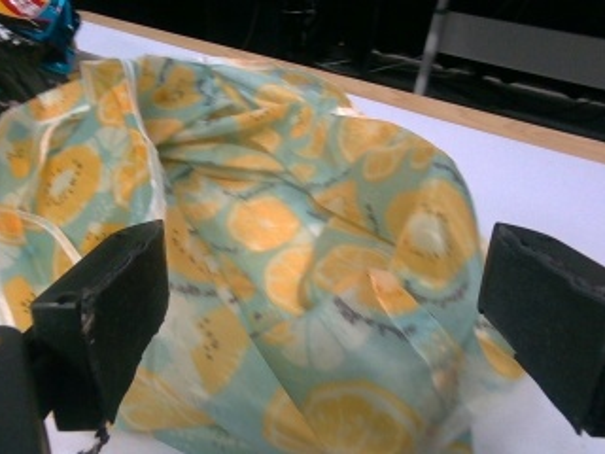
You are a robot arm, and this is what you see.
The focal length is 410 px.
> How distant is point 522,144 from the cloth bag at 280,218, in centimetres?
About 25.1 cm
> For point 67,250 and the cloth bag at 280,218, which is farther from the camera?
The cloth bag at 280,218
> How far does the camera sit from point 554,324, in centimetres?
About 7.7 cm
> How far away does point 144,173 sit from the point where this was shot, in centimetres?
About 17.7 cm
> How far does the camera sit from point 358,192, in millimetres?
About 240 mm
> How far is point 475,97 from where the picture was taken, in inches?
About 72.4 in
